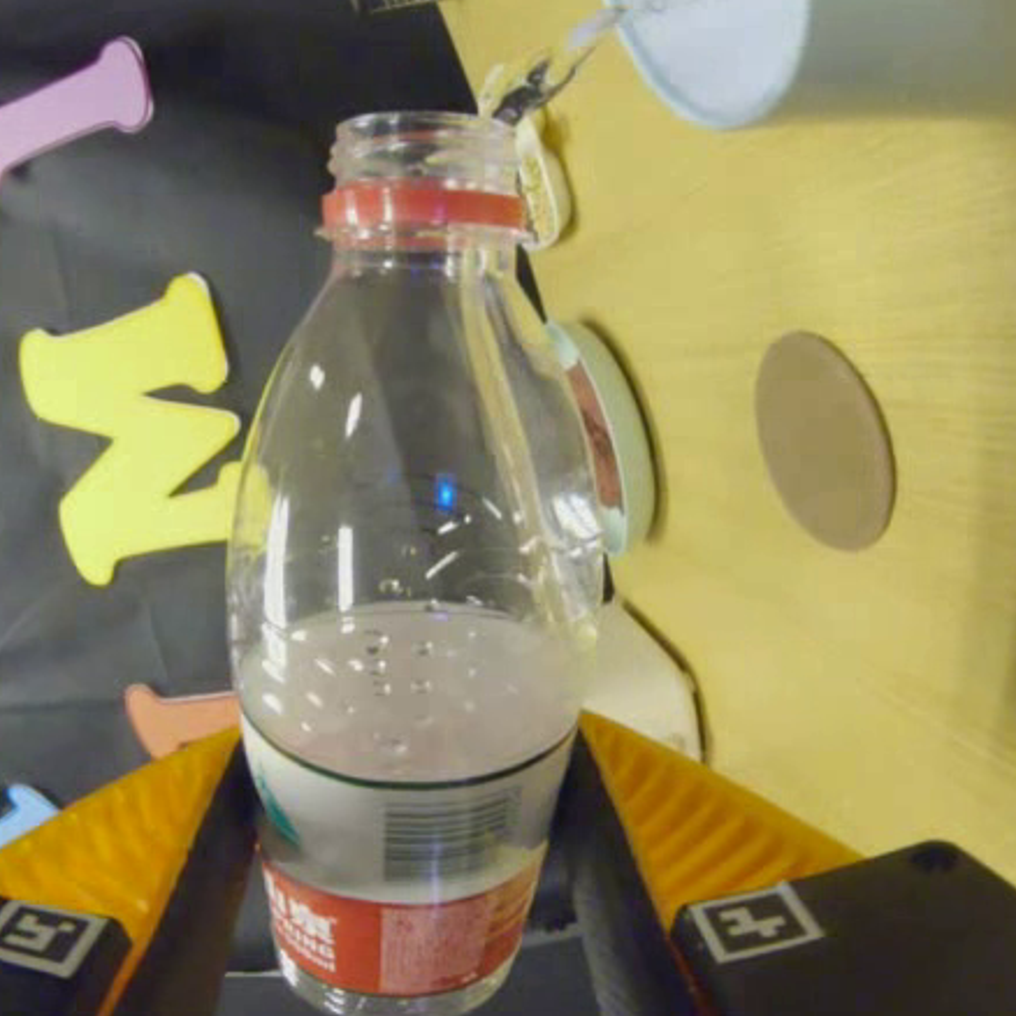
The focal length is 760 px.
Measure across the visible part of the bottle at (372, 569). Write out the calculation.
Real size ≈ 5.5 cm
Edge pixels: (228, 569), (604, 569)
Size in the image = 604 − 228 = 376 px
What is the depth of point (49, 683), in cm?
91.0
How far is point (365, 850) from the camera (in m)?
0.099
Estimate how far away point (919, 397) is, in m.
0.213
